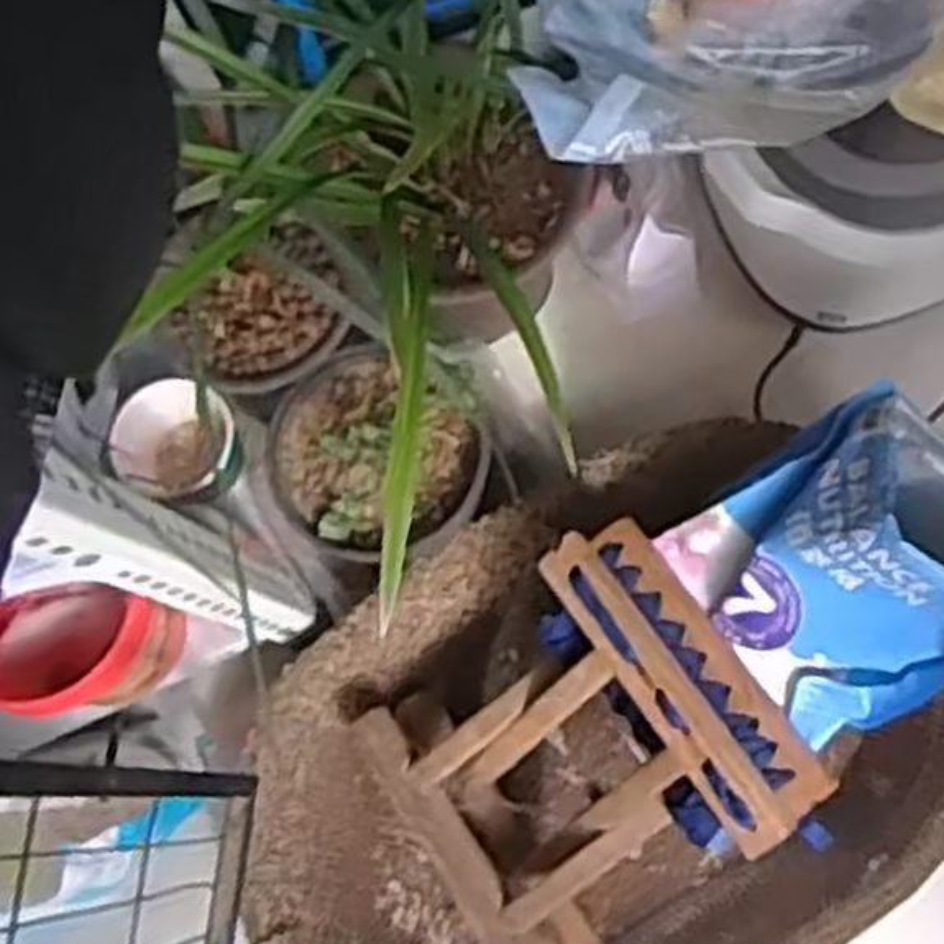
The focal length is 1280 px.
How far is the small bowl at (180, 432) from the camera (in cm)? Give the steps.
Edges: (106, 440), (238, 440)
Actual size: about 9.8 cm
Size in the image = 238 - 106 = 132 px
Distance from the camera = focal length * actual size / size in the image = 1280 * 9.8 / 132 = 95.0 cm
